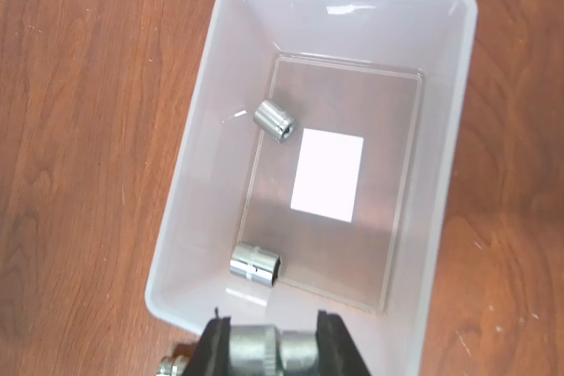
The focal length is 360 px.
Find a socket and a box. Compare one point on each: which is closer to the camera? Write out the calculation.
Socket: at (256, 269), depth ≈ 19.6 cm
Box: at (194, 202), depth ≈ 17.3 cm
Depths: 17.3 < 19.6
Answer: box
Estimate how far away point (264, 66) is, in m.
0.217
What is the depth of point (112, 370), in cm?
23.5
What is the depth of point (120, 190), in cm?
25.7
